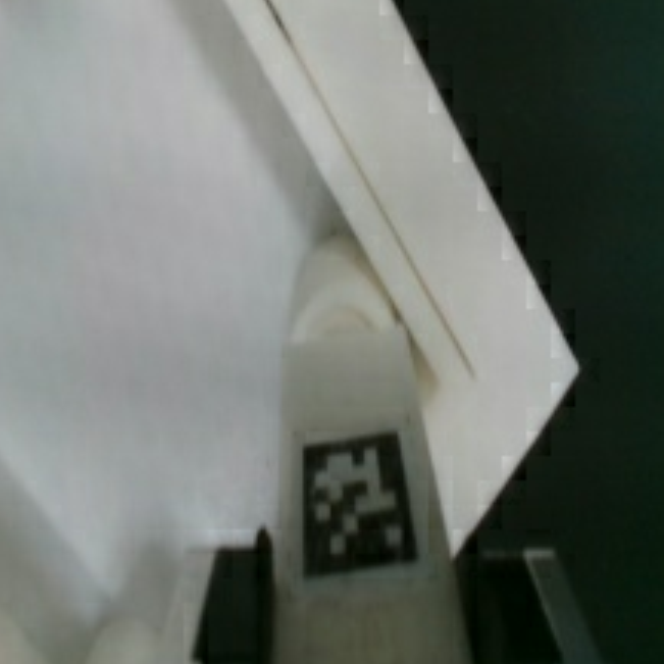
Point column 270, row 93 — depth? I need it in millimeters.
145 mm
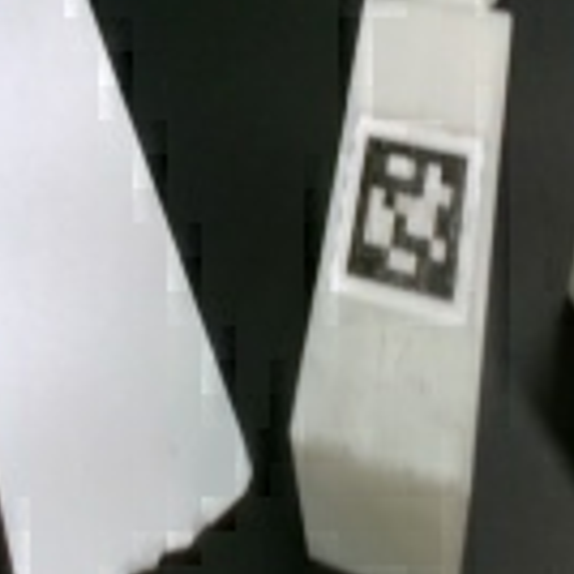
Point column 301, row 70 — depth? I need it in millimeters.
186 mm
